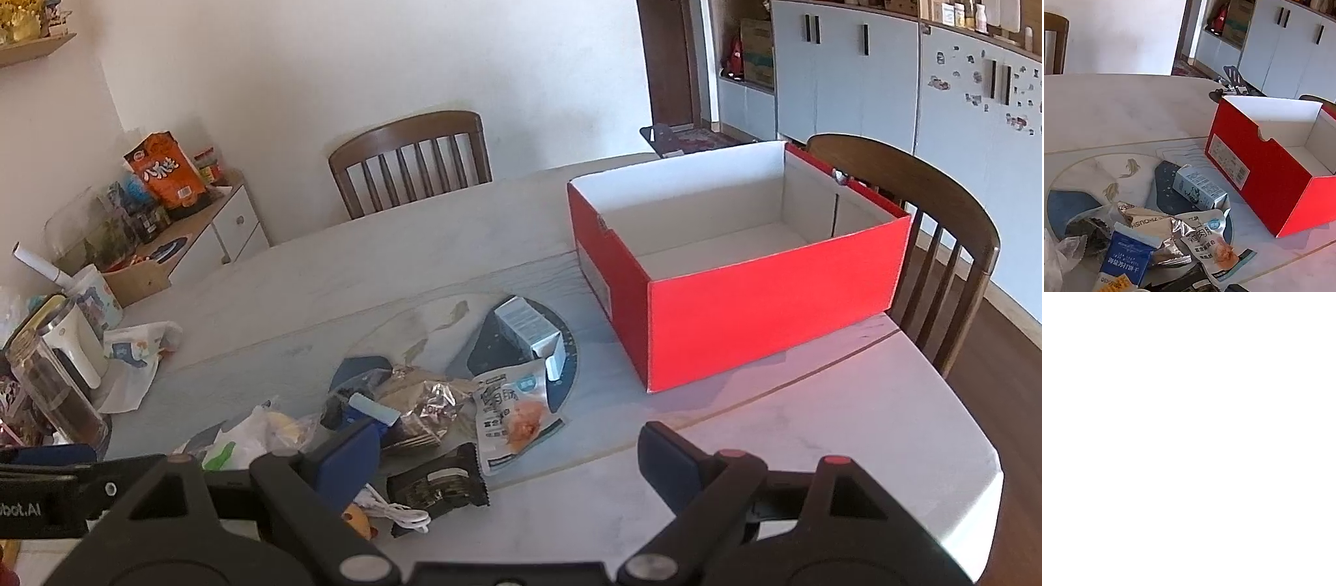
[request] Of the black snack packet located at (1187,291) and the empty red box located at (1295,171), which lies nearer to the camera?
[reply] black snack packet
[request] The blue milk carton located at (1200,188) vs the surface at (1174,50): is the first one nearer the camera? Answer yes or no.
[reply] Yes.
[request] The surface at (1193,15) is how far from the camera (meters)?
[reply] 3.140
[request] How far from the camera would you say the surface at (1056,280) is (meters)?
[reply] 0.249
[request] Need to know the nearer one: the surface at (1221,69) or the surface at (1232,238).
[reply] surface at (1232,238)
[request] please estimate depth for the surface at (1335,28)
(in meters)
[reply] 2.092
